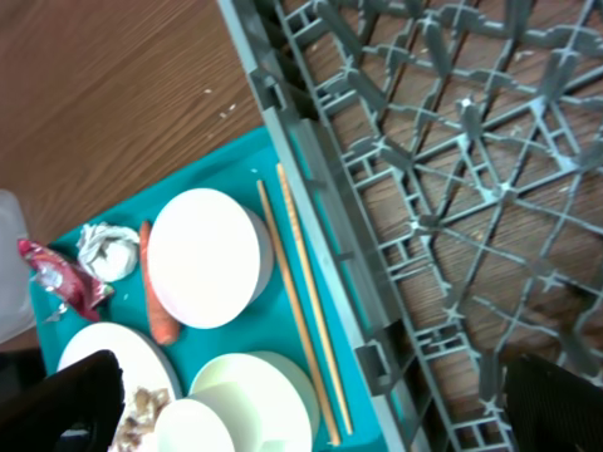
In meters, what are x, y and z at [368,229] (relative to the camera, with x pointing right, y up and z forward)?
(0.052, -0.002, 0.316)

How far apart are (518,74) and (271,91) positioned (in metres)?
0.17

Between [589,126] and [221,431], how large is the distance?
32.3 centimetres

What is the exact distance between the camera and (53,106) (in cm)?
52.0

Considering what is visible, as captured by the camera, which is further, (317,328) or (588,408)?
(317,328)

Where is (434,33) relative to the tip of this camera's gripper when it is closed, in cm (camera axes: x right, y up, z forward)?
(7.5, 14.7, 13.9)

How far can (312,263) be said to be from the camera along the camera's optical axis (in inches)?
14.04

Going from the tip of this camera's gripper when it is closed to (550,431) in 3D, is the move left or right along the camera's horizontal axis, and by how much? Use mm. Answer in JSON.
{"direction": "right", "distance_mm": 46}

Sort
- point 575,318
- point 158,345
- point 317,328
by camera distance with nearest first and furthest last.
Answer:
1. point 575,318
2. point 317,328
3. point 158,345

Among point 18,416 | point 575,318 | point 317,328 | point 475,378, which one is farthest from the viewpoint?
point 317,328

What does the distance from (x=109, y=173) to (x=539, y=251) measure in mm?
441

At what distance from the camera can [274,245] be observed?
1.212ft

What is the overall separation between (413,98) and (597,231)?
15.7 centimetres

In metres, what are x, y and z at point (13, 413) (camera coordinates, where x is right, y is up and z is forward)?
(-0.045, -0.029, 0.065)

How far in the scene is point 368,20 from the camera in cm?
32.2

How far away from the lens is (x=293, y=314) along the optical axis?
366 millimetres

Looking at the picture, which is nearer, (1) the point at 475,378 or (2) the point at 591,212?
(2) the point at 591,212

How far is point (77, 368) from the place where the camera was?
0.08 m

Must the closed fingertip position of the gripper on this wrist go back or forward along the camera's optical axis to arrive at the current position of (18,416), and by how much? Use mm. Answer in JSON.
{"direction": "back", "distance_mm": 31}

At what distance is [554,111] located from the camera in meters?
0.27

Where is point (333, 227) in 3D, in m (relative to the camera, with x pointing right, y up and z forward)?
(0.021, -0.001, 0.266)

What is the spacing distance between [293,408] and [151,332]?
7.94 inches

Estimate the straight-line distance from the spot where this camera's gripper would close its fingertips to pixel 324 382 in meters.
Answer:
0.28

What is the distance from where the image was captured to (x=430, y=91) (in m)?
0.30

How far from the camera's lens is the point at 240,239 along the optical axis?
0.34 metres

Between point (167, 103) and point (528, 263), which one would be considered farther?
point (167, 103)

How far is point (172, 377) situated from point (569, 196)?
1.266 feet
